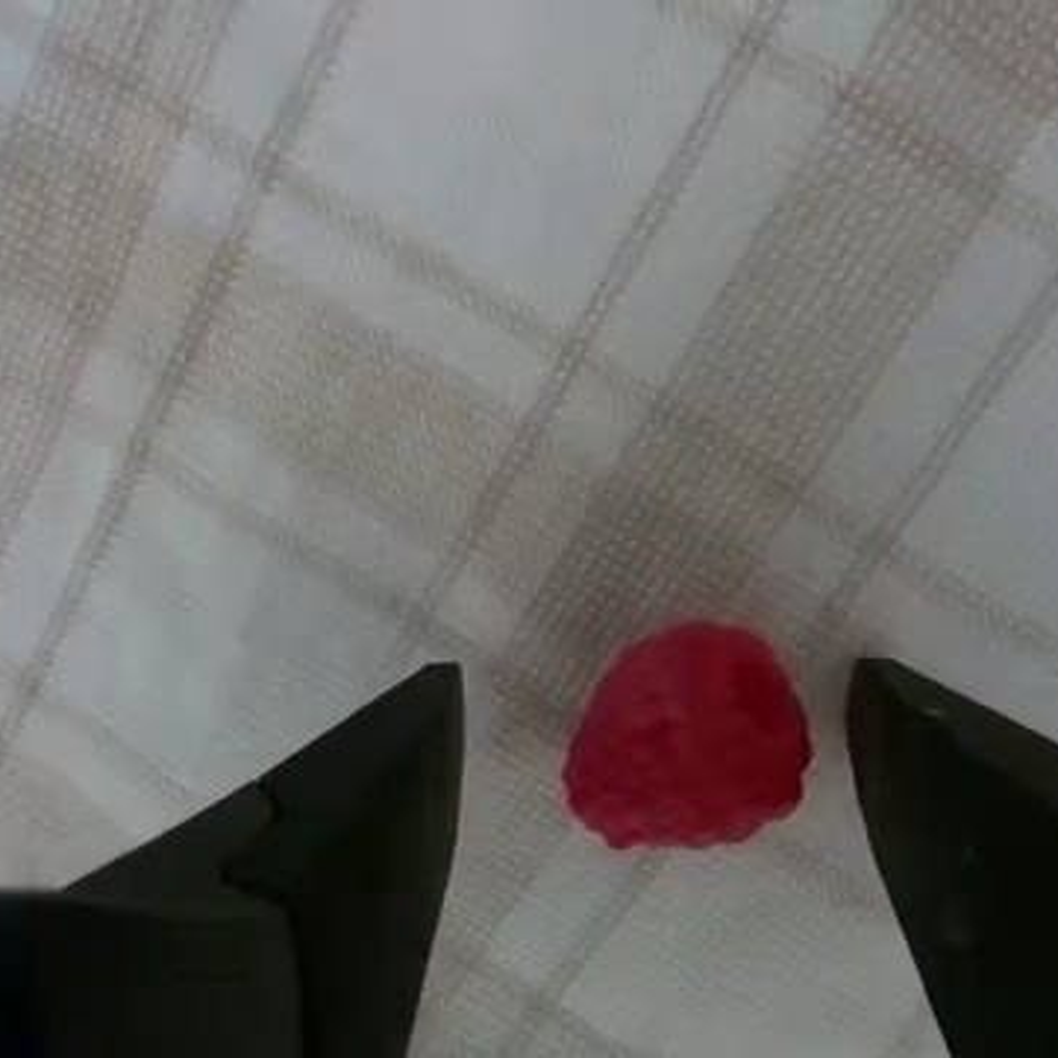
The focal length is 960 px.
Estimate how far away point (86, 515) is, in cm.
10.9
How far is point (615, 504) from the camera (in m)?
0.102
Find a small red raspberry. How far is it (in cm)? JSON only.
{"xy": [689, 733], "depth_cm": 9.6}
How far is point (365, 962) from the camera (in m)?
0.071
